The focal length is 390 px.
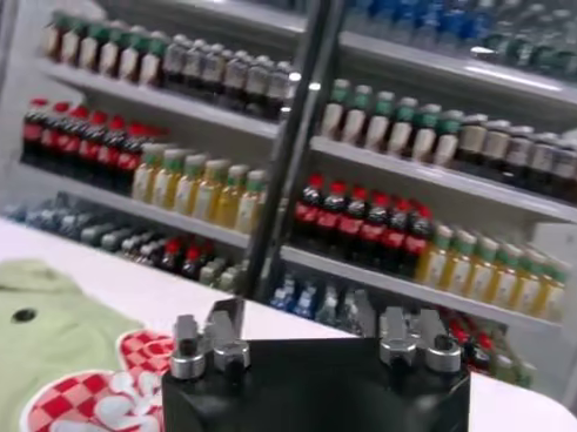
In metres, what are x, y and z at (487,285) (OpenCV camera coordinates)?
(0.629, 0.221, 1.218)

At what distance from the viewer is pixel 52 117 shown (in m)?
1.347

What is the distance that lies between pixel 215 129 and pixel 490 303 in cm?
118.4

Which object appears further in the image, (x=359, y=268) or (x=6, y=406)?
(x=359, y=268)

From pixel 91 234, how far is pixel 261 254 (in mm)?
628

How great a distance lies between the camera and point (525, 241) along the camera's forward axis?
1.509 m

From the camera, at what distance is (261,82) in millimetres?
1294

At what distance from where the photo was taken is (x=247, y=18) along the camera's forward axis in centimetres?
128.7

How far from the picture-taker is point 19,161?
1.368 metres

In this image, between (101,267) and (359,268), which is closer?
(101,267)

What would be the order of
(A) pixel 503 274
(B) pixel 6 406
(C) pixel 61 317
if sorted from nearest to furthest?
(B) pixel 6 406, (C) pixel 61 317, (A) pixel 503 274

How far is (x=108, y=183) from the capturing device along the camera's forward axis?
135.0 cm

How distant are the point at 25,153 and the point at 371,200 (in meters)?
1.218

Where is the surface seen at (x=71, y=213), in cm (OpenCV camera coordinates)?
(-81.2, -1.1, 146.0)

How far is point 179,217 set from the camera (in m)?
1.283

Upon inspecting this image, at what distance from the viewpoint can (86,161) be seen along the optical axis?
1.346 meters

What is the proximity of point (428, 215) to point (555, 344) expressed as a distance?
57.3 centimetres

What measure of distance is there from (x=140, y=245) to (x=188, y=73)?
61.7 cm

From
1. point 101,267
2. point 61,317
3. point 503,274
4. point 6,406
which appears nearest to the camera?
point 6,406

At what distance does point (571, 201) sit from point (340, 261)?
75.5 cm

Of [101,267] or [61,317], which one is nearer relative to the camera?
[61,317]

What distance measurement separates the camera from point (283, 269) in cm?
147.3

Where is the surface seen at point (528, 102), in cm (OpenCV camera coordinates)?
(80.8, -38.2, 129.8)
